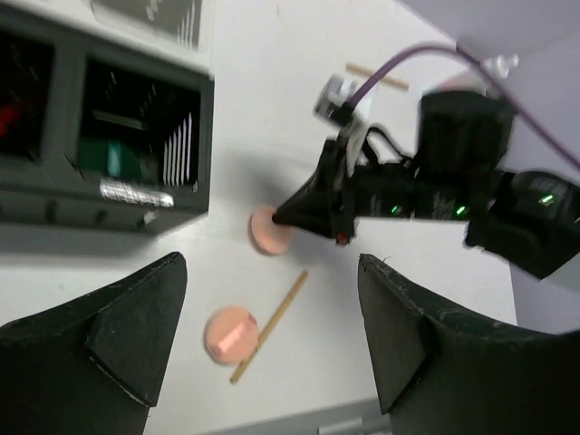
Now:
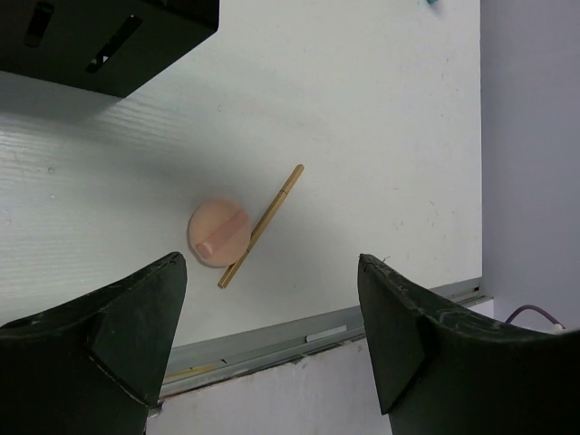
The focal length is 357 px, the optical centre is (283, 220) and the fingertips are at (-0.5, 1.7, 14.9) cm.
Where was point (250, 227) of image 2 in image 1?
[258, 328]
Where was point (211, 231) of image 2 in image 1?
[223, 333]
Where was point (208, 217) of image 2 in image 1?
[221, 322]
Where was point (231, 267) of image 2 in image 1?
[241, 364]
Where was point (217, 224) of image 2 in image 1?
[229, 327]
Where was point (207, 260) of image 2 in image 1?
[220, 359]
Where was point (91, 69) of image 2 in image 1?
[139, 225]
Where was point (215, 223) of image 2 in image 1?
[227, 326]
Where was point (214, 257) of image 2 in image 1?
[226, 356]
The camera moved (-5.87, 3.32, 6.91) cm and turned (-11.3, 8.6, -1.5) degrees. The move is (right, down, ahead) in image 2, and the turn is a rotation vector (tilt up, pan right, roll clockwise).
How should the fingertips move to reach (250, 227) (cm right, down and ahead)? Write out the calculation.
Match in image 1: (258, 328)
Lens distortion: small
Corrected for the turn = (258, 328) rotated by (11.3, -8.6, 1.5) degrees = (203, 255)
Disparity in x = 203 − 250 = -47 px
Pixels from centre = 203 − 283 = -80 px
Depth = (focal length × move right − pixels from centre × move ahead) ÷ disparity = (357 × (-5.87) − (-80) × 6.91) ÷ (-47) = (-2095.59 − (-552.8)) ÷ (-47) = -1542.79 ÷ (-47) = 32.8 cm
Right of the camera = (x − centre x) × depth ÷ focal length = (250 − 283) × 32.8 ÷ 357 = -3.0 cm
Down from the camera = (y − centre y) × depth ÷ focal length = (227 − 220) × 32.8 ÷ 357 = 0.6 cm
From the fingertips = (right, down, depth) − fingertips = (-3.0, 0.6, 32.8) − (-0.5, 1.7, 14.9) = (-2.5, -1.1, 17.9) cm
Is that point where the fingertips would close? no
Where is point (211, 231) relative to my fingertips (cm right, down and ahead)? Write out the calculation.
Match in image 1: (223, 333)
Lens distortion: small
Corrected for the turn = (223, 333) rotated by (11.3, -8.6, 1.5) degrees = (168, 260)
Disparity in x = 168 − 211 = -43 px
Pixels from centre = 168 − 283 = -115 px
Depth = (focal length × move right − pixels from centre × move ahead) ÷ disparity = (357 × (-5.87) − (-115) × 6.91) ÷ (-43) = (-2095.59 − (-794.65)) ÷ (-43) = -1300.94 ÷ (-43) = 30.3 cm
Right of the camera = (x − centre x) × depth ÷ focal length = (211 − 283) × 30.3 ÷ 357 = -6.1 cm
Down from the camera = (y − centre y) × depth ÷ focal length = (231 − 220) × 30.3 ÷ 357 = 0.9 cm
From the fingertips = (right, down, depth) − fingertips = (-6.1, 0.9, 30.3) − (-0.5, 1.7, 14.9) = (-5.6, -0.8, 15.4) cm
Is that point where the fingertips would close? no
